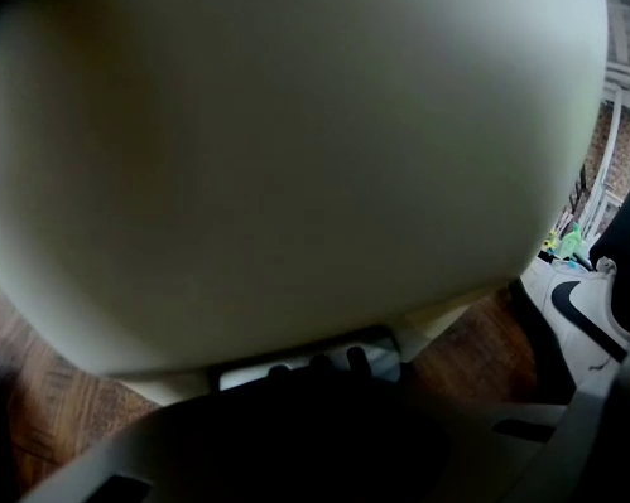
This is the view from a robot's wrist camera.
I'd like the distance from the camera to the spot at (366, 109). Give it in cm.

about 6.7 cm

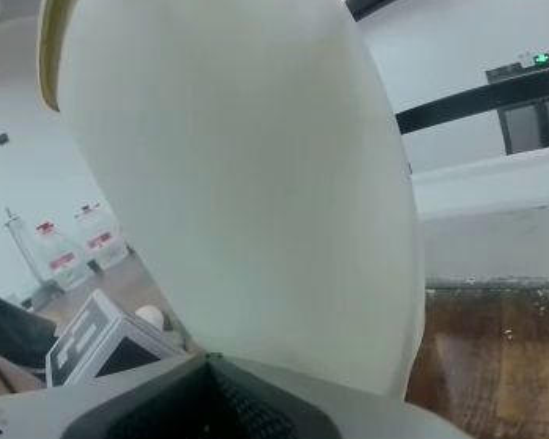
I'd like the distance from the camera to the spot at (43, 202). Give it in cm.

about 140.2 cm

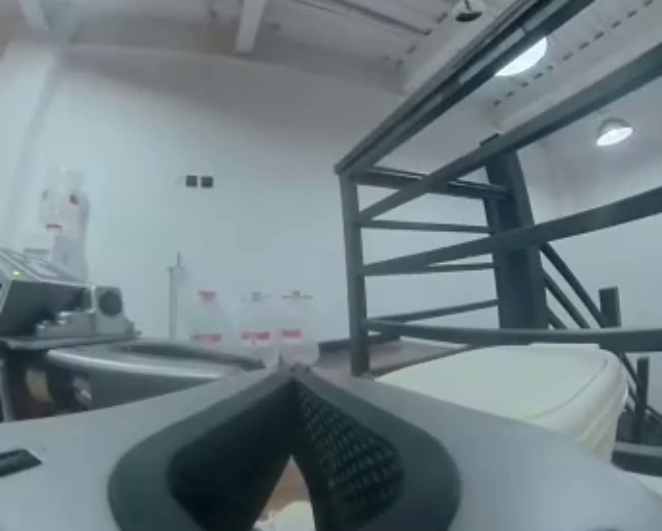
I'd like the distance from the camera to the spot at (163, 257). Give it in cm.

about 207.4 cm

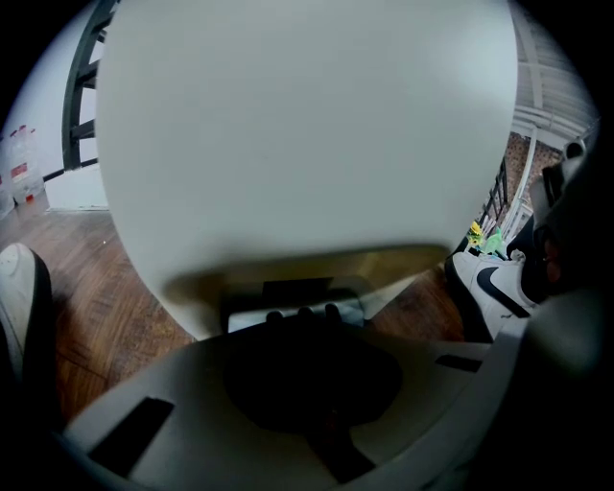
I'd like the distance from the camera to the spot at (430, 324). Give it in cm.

about 15.9 cm

